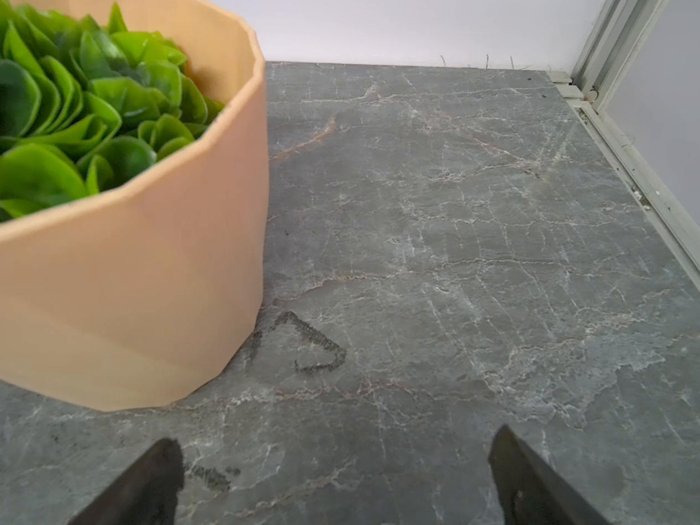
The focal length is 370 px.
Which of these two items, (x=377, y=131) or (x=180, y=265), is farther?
(x=377, y=131)

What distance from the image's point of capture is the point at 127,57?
11.8 centimetres

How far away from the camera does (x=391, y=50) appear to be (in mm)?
388

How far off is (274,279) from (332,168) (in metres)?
0.102

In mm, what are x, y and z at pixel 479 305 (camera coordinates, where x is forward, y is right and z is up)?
(210, 72, -22)

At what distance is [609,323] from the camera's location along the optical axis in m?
0.207

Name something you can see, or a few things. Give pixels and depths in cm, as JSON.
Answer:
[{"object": "peach plant pot", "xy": [89, 301], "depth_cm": 8.8}]

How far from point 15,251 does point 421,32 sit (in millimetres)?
406

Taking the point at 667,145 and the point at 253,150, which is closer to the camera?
the point at 253,150

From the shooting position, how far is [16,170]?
89mm

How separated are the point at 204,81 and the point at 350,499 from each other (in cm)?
17.0

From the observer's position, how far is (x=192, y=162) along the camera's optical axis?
8.4 cm

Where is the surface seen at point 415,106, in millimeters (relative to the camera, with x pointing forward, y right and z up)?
(331, 58, 131)

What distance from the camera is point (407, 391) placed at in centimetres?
17.9

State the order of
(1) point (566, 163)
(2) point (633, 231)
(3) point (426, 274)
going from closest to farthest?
1. (3) point (426, 274)
2. (2) point (633, 231)
3. (1) point (566, 163)

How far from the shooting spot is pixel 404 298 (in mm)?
210

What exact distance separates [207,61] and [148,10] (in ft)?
0.105

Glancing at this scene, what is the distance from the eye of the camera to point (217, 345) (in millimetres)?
153
